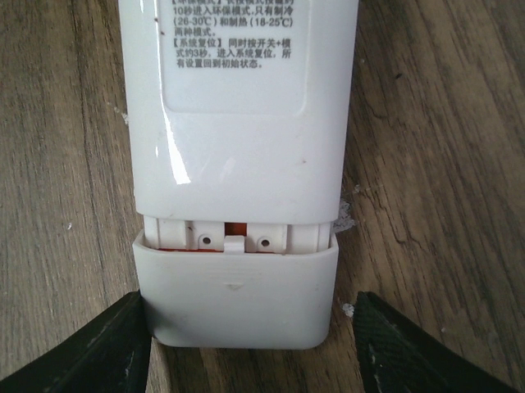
Q: alignment move for the remote seen at (242, 123) (centimeters)? Answer in a sentence.
A: To aim the arm at the remote seen at (242, 123), jog it 0.6 cm left and 5.6 cm up.
